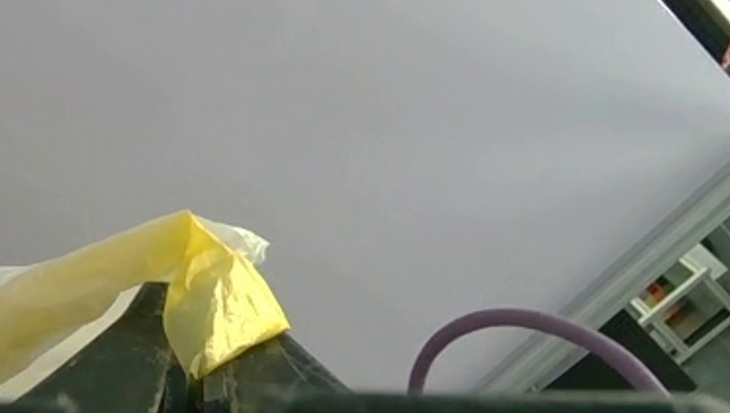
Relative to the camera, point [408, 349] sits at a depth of 99.6 cm.
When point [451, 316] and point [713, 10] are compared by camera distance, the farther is point [713, 10].
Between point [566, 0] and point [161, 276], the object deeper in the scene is point [566, 0].
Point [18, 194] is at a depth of 85.4 cm.
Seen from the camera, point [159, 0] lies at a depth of 81.6 cm.
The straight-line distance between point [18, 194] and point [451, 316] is 49.7 cm.
